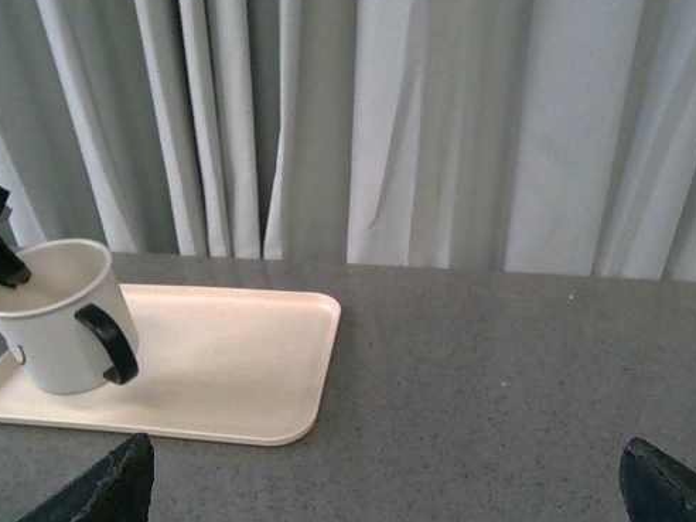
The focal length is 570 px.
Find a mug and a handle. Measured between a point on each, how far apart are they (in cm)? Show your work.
Mug: at (65, 326), depth ≈ 40.0 cm
Handle: at (91, 316), depth ≈ 40.2 cm
Difference in the image plane ≈ 1.9 cm
Depth difference = 40.2 - 40.0 = 0.2 cm
Straight-line distance = √(difference in the image plane² + depth difference²) = √(1.9² + 0.2²) = 1.9 cm
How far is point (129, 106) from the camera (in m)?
0.669
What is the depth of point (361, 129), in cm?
59.4
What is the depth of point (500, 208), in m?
0.658
